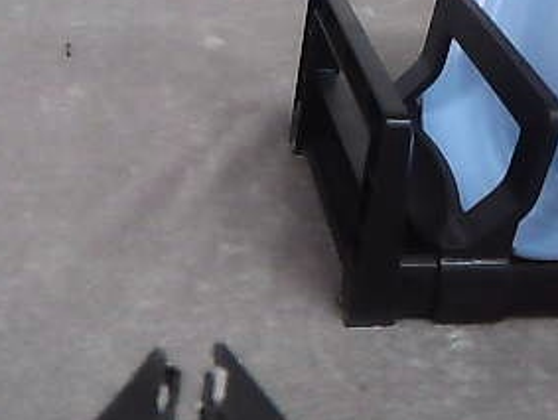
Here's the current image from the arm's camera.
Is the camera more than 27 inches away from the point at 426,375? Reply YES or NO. NO
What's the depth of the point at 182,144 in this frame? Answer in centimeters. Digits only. 38.7
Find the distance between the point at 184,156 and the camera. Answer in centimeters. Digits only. 38.0
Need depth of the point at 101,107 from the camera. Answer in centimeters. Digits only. 40.7
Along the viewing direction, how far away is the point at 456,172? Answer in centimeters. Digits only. 35.1
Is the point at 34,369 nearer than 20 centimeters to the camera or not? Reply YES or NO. NO
